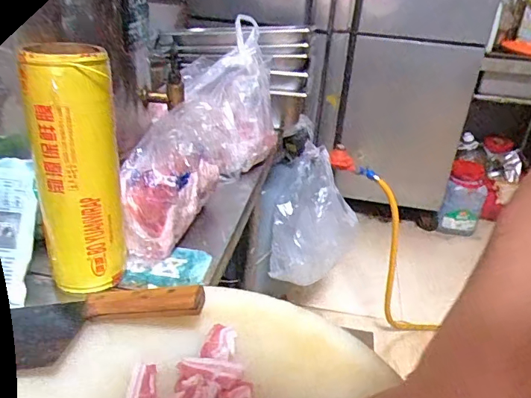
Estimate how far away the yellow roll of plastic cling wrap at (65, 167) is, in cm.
51.7
